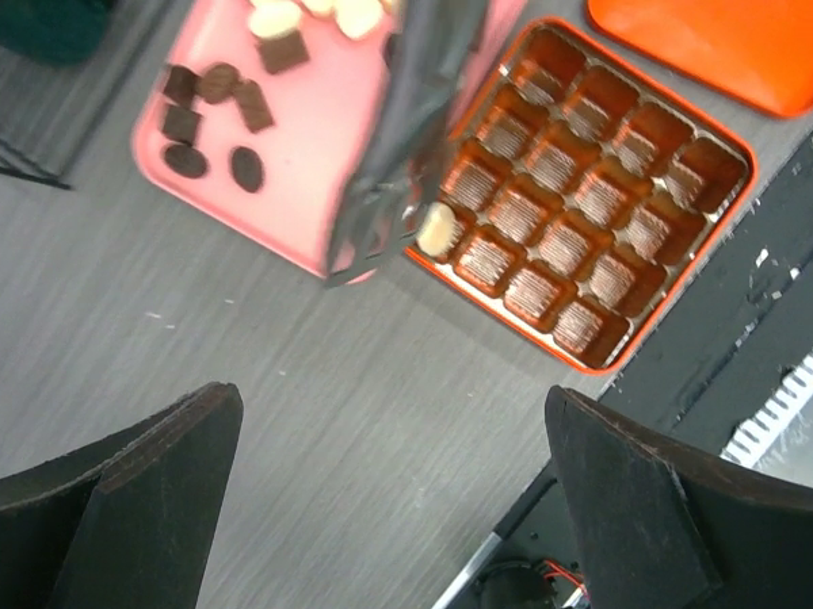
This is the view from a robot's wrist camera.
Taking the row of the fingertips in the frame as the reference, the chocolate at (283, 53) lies above it.
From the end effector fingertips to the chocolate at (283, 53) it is 34.9 centimetres.
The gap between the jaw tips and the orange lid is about 41.8 centimetres.
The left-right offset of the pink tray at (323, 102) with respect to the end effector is 5.7 centimetres to the left.
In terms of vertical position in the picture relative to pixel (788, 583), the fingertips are further up.
